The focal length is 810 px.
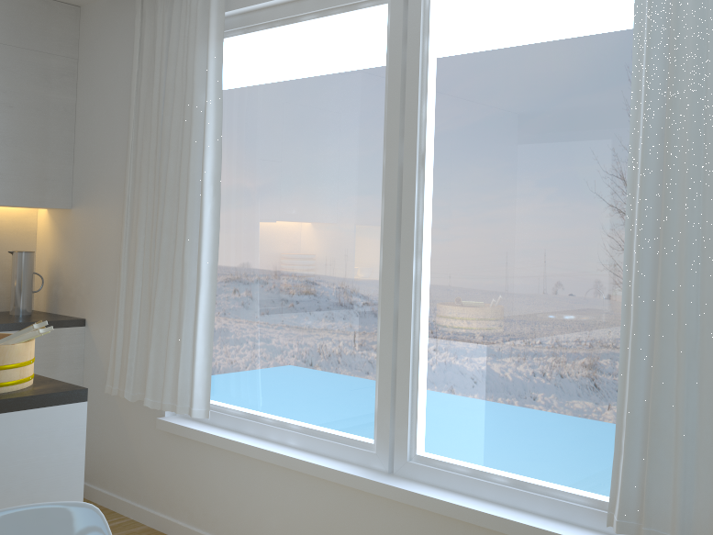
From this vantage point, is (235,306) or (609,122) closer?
(609,122)

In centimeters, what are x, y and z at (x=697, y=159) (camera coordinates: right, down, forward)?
(94, -30, 221)

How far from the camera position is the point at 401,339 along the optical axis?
3.10 m

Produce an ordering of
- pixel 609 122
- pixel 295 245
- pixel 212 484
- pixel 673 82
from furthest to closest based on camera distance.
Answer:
pixel 212 484 > pixel 295 245 > pixel 609 122 > pixel 673 82

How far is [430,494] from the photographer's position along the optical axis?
2.91 metres

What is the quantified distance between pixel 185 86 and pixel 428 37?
1322 mm

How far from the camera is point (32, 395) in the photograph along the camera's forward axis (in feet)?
7.88

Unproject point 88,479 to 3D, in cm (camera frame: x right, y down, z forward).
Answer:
(-143, 113, 445)

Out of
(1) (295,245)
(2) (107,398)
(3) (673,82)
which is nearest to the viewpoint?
(3) (673,82)

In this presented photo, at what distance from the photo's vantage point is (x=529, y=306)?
9.09 feet

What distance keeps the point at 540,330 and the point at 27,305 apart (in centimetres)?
307

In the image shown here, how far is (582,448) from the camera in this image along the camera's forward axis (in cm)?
265

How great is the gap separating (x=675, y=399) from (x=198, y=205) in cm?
230

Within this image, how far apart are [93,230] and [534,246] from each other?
2657mm

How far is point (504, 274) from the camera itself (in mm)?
2834

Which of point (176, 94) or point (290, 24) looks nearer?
point (290, 24)

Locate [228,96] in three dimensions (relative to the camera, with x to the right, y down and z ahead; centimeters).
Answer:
(-61, -81, 383)

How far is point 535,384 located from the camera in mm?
2759

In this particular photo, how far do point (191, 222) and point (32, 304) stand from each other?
1687 mm

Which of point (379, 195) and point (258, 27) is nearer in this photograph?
point (379, 195)

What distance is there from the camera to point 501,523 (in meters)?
2.69

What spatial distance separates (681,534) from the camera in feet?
7.26

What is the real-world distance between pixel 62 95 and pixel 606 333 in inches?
131
